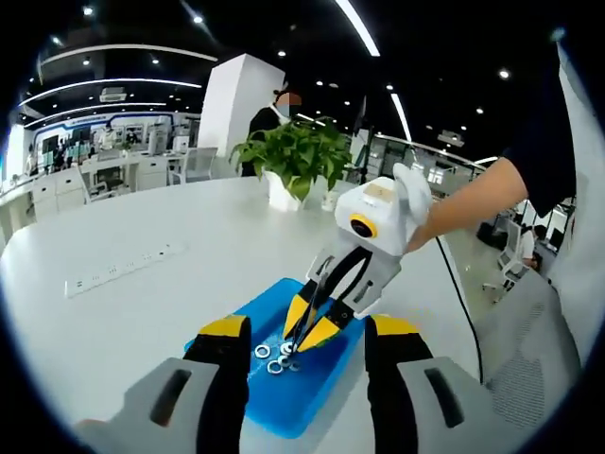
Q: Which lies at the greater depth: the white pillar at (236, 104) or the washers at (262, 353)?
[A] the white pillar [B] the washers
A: [A]
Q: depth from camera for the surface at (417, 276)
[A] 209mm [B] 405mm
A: [B]
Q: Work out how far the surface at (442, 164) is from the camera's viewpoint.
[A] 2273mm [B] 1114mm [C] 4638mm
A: [C]
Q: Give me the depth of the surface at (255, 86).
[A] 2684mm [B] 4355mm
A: [A]
